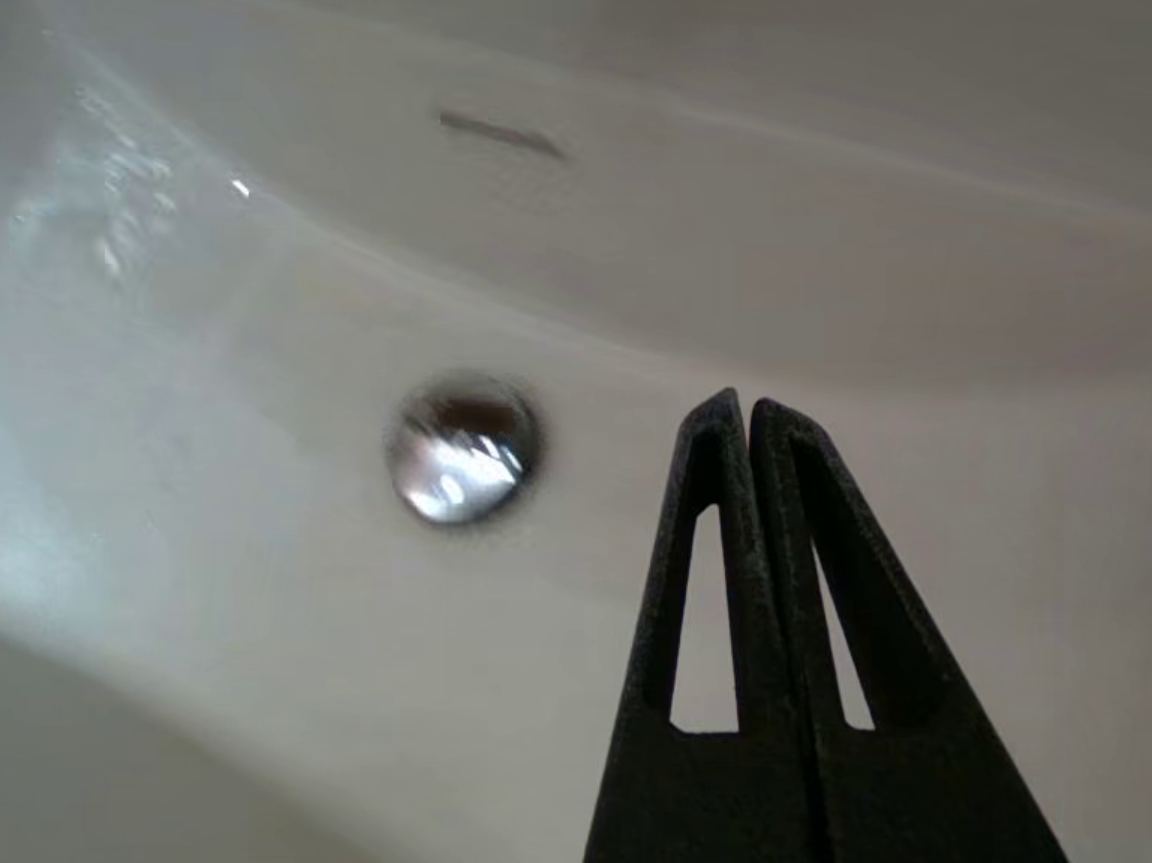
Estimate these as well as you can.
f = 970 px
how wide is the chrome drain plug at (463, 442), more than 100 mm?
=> No.
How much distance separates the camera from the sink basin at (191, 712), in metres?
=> Approximately 0.387 m.
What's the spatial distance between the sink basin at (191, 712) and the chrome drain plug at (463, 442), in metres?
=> Roughly 0.154 m in a straight line.
